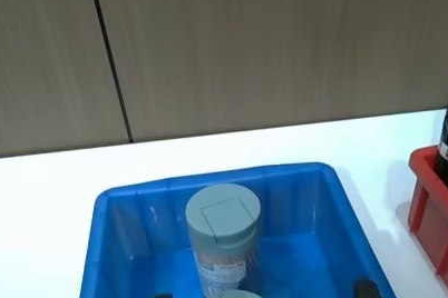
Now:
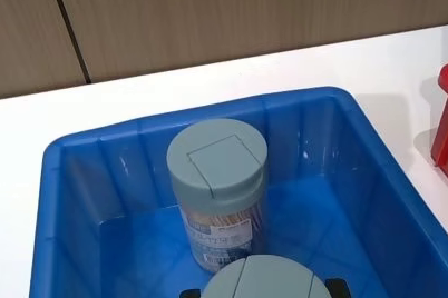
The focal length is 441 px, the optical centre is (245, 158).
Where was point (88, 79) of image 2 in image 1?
[131, 139]
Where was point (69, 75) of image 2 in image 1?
[117, 135]
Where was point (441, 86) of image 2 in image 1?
[411, 167]
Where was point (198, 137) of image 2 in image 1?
[210, 197]
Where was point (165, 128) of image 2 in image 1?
[187, 187]
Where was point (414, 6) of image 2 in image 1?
[410, 92]
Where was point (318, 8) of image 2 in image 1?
[326, 91]
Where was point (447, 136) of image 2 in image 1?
[417, 207]
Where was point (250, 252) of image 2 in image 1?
[244, 289]
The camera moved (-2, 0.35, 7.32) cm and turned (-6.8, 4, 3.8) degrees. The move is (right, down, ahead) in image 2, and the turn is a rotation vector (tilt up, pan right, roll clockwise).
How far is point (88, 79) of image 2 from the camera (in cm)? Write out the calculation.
In image 1: (131, 139)
Lens distortion: small
Corrected for the turn = (131, 139) rotated by (6.8, -4, -3.8) degrees = (93, 94)
Shift in y = 94 - 79 = 15 px
Pixels from centre = 94 - 158 = -64 px
Depth = (focal length * move down - pixels from centre * move ahead) / shift = (441 * 0.35 - (-64) * 7.32) / 15 = (154.35 - (-468.48)) / 15 = 622.83 / 15 = 41.5 cm
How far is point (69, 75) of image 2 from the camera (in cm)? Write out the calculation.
In image 1: (117, 135)
Lens distortion: small
Corrected for the turn = (117, 135) rotated by (6.8, -4, -3.8) degrees = (78, 91)
Shift in y = 91 - 75 = 16 px
Pixels from centre = 91 - 158 = -67 px
Depth = (focal length * move down - pixels from centre * move ahead) / shift = (441 * 0.35 - (-67) * 7.32) / 16 = (154.35 - (-490.44)) / 16 = 644.79 / 16 = 40.3 cm
